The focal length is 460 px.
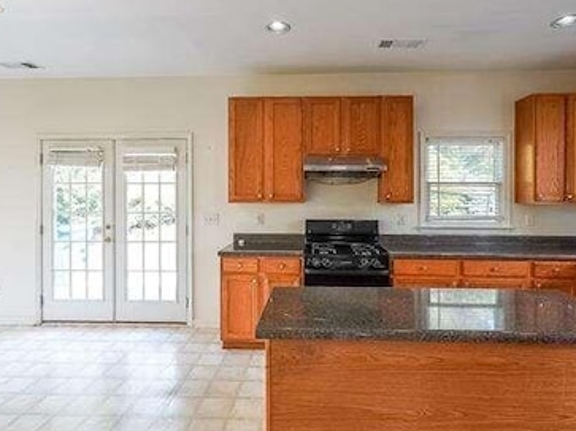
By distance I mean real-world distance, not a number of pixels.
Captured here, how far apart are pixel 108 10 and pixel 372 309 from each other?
2.58m

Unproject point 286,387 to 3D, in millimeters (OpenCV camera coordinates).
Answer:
(-6, 614, 1660)

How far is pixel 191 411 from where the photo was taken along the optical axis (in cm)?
304

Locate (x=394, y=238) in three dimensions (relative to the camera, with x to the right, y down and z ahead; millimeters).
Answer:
(1072, 225, 4616)

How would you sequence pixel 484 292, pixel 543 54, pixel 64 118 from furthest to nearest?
pixel 64 118 → pixel 543 54 → pixel 484 292

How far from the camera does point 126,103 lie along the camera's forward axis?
4.81 meters

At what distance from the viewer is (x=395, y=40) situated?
141 inches

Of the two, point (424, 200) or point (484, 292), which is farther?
point (424, 200)

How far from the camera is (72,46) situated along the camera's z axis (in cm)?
376

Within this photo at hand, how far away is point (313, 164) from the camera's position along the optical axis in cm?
419

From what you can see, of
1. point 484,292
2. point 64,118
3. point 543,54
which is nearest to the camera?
point 484,292

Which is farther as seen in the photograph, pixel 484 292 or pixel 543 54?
pixel 543 54

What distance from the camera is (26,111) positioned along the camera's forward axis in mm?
4880

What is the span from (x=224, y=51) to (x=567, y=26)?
2.64m

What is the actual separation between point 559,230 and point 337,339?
12.6ft

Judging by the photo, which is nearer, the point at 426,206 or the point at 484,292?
the point at 484,292

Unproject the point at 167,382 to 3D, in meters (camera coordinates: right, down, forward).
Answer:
(-0.90, 1.25, 3.47)

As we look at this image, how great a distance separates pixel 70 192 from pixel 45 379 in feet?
6.95

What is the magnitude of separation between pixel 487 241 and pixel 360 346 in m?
3.38

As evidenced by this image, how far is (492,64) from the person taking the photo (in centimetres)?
427

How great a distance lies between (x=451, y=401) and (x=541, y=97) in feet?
11.3

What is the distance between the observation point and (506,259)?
389cm

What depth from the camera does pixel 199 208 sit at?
4.81 m
